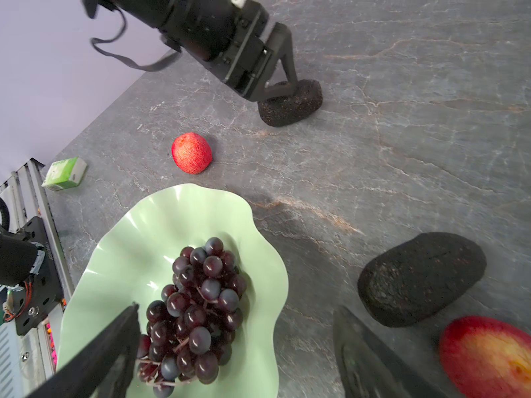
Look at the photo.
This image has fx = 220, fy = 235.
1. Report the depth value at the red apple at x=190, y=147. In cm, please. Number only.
30.9
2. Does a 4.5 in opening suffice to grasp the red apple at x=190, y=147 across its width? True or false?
true
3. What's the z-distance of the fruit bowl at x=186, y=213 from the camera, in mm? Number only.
263
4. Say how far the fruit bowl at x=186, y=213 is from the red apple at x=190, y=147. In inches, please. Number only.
3.7
